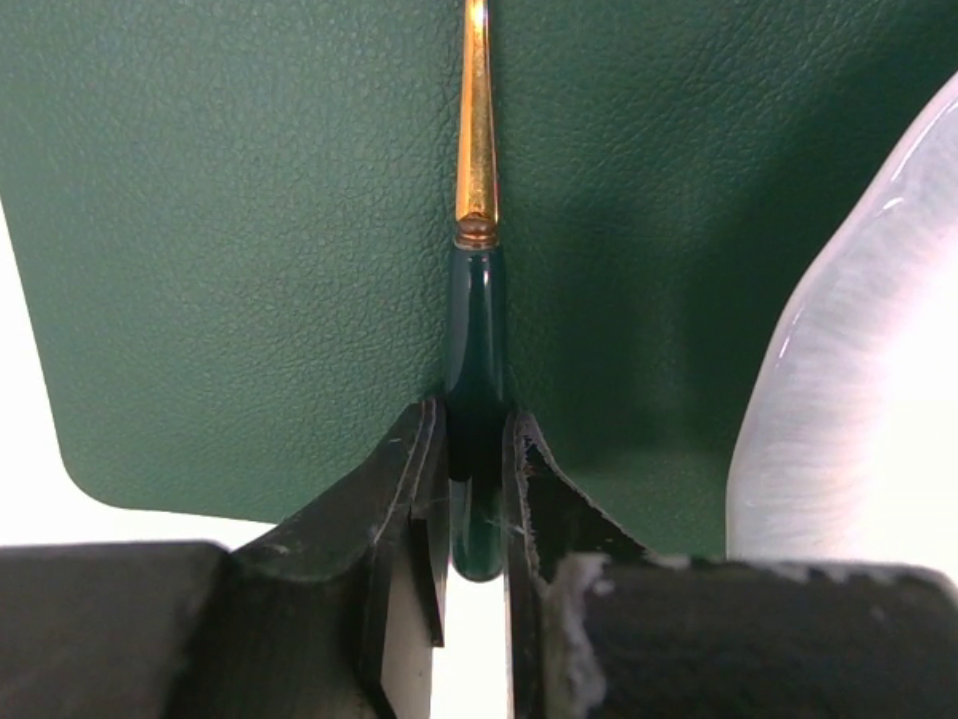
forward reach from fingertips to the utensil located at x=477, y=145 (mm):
25
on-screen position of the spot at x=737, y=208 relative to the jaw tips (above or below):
above
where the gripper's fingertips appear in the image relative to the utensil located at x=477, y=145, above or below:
below
